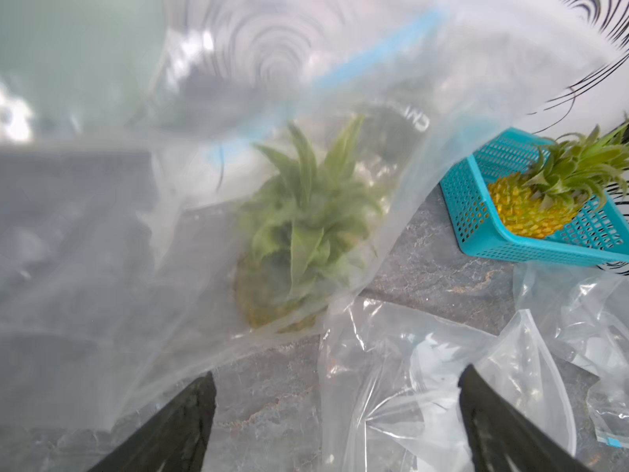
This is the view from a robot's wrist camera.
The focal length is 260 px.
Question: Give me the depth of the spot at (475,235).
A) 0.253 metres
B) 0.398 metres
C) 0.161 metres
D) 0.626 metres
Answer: B) 0.398 metres

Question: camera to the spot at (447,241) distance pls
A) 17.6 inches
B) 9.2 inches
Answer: A) 17.6 inches

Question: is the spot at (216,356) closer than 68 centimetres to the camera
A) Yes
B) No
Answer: A) Yes

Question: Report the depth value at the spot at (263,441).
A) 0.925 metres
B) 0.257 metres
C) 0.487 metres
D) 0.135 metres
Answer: B) 0.257 metres

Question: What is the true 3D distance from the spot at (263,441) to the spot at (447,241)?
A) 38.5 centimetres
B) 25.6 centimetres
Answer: A) 38.5 centimetres

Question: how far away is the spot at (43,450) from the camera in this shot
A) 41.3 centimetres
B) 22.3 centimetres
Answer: B) 22.3 centimetres

